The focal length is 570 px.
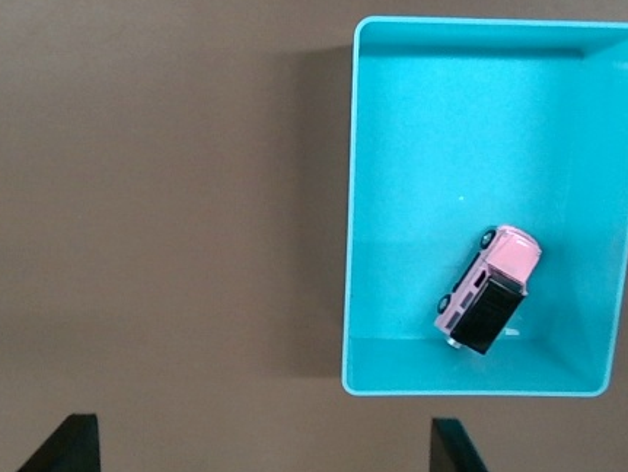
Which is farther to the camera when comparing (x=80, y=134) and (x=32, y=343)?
(x=32, y=343)

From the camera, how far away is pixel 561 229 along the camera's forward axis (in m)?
0.568

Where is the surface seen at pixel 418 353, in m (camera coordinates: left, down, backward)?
(-0.104, 0.117, -0.564)

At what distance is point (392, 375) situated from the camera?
52.3 cm

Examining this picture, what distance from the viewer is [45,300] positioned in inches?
22.87

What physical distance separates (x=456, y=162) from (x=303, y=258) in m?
0.180

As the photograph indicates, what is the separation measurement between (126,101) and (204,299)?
212 mm

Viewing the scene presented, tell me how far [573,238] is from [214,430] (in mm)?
423

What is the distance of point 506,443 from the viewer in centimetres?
62.5

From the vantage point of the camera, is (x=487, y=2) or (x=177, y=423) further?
(x=177, y=423)

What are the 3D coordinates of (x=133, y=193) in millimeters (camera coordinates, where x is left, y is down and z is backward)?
(180, -43, -558)

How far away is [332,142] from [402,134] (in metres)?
0.068

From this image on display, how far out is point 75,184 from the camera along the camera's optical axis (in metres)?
0.555

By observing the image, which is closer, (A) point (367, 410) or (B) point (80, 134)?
(B) point (80, 134)

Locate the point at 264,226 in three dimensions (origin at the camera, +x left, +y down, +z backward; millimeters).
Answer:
(50, -10, -568)

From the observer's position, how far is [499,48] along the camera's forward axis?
52.7 centimetres

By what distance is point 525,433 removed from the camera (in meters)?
0.623

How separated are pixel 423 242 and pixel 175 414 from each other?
0.323 metres

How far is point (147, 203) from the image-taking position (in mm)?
561

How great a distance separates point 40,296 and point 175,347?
149mm

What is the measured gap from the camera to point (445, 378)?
52.0cm
